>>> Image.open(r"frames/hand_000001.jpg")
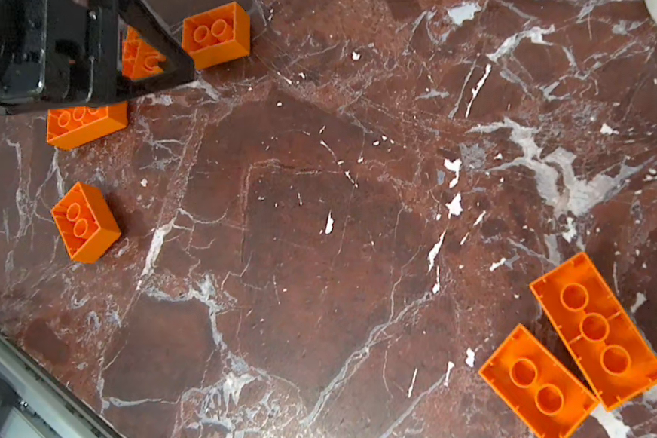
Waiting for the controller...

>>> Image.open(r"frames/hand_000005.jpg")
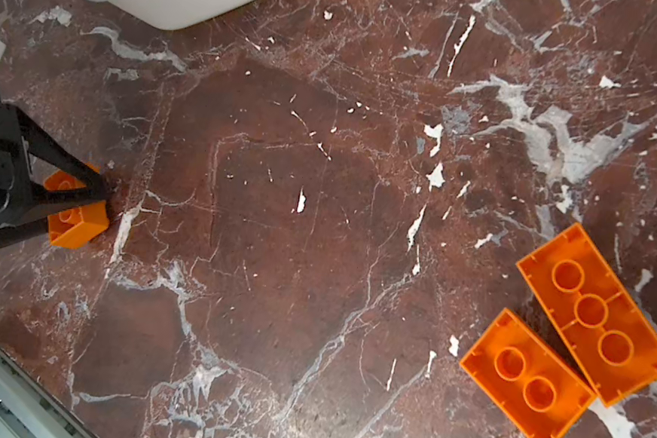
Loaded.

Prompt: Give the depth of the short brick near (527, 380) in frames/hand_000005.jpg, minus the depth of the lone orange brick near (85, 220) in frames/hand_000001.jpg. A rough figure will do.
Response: -163mm

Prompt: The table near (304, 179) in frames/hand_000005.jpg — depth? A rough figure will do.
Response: 305mm

